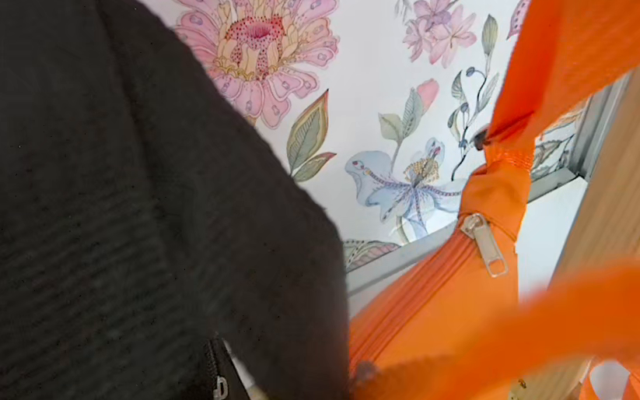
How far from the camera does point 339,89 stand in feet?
1.579

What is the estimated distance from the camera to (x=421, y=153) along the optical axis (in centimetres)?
60.1

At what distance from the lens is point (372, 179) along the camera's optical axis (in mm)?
589

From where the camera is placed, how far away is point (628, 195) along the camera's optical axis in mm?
325

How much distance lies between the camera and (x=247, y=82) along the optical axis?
427mm

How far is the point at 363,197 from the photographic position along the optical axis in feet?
1.969

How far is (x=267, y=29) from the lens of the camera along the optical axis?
40.4 centimetres

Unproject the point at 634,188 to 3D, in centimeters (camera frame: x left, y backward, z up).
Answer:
(-19.6, -31.9, 0.8)

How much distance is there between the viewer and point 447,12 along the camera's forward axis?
482 mm

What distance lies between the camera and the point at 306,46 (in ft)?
1.420
